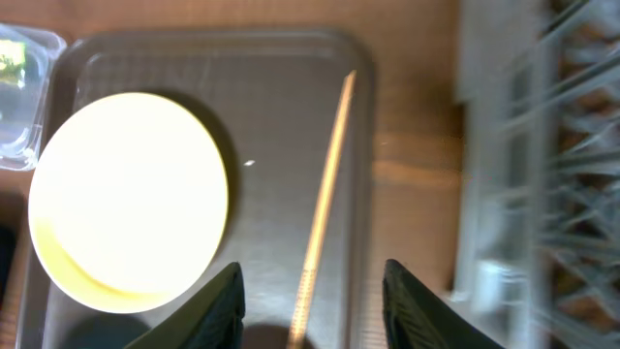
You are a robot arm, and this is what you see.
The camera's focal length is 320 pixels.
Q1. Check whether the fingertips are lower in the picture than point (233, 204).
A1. Yes.

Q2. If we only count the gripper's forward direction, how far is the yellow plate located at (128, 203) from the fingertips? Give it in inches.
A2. Still 7 in.

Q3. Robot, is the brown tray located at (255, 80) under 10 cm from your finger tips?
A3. no

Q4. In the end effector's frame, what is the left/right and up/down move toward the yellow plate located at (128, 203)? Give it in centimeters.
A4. You'd move 16 cm to the left and 7 cm down.

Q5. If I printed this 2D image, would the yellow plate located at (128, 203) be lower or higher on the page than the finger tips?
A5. The yellow plate located at (128, 203) is higher in the 2D image.

